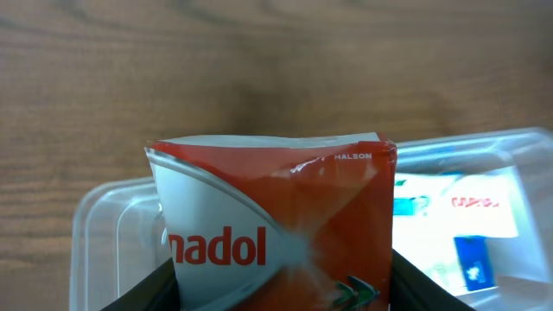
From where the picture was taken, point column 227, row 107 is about 27.9 cm away.
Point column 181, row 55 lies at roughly 28.6 cm from the camera.
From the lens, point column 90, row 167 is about 24.9 cm away.
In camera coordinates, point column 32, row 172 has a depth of 24.1 cm.
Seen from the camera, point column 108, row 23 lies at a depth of 28.4 cm.
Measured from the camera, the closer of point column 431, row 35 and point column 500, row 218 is point column 500, row 218.
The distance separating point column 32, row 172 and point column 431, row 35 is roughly 43.8 cm.
